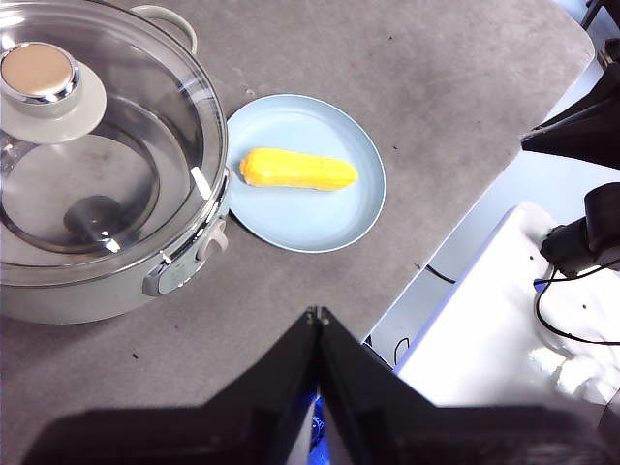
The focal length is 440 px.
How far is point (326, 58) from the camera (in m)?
0.590
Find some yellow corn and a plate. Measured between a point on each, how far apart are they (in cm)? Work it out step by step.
Yellow corn: pixel (265, 167), depth ≈ 47.1 cm
Plate: pixel (297, 220), depth ≈ 49.2 cm
Gap across the image ≈ 6.6 cm
Depth gap = 49.2 - 47.1 = 2.1 cm
Straight-line distance = √(gap across the image² + depth gap²) = √(6.6² + 2.1²) = 6.9 cm
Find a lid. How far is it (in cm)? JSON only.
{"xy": [112, 131], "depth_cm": 40.6}
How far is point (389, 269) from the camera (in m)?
0.507
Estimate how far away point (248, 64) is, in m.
0.551
